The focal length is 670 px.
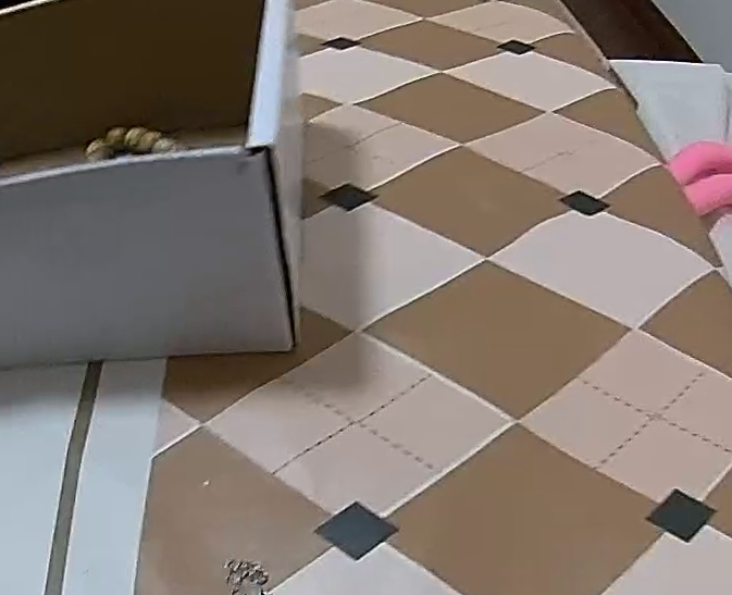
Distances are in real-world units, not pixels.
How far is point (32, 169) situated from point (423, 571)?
21.9 centimetres

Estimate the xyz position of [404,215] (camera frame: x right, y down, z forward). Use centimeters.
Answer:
(1.3, -2.8, 22.7)

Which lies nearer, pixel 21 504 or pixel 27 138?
pixel 21 504

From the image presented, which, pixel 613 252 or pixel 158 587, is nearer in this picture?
pixel 158 587

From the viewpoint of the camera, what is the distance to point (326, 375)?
0.183 metres

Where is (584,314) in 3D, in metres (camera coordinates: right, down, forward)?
(0.066, 0.003, 0.198)

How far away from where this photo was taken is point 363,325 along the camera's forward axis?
0.195m

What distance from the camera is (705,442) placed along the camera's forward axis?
0.166 meters

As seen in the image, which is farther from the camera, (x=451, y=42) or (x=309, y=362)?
(x=451, y=42)

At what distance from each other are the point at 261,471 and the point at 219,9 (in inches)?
6.43

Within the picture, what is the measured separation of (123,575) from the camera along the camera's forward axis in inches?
5.67

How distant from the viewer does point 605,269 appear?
0.690 ft

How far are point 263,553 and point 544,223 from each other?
0.470 ft

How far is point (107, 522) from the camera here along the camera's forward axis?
0.503 feet

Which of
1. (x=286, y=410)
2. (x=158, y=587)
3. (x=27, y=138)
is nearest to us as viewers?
(x=158, y=587)

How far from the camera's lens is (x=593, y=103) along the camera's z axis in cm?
28.0

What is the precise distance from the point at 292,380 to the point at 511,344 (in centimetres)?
6.3

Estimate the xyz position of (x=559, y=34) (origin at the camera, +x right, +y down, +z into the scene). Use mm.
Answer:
(102, -143, 325)

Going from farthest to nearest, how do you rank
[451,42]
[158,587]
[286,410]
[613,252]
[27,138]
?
[451,42], [27,138], [613,252], [286,410], [158,587]

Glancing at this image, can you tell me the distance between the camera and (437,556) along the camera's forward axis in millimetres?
148

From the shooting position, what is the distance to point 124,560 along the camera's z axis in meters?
0.147

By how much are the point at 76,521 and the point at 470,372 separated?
0.371 feet

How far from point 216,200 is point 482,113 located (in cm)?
16.0
